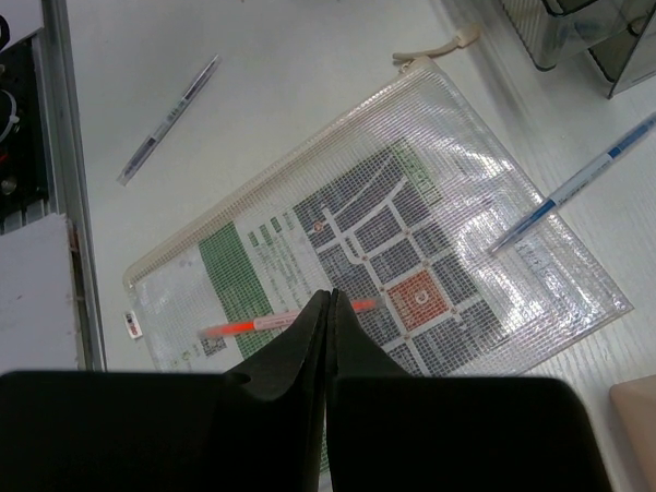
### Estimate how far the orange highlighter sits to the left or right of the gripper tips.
Around 1.7 centimetres to the right.

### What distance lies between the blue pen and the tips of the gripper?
Distance is 23.3 centimetres.

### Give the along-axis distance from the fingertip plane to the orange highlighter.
About 8.7 centimetres along the axis.

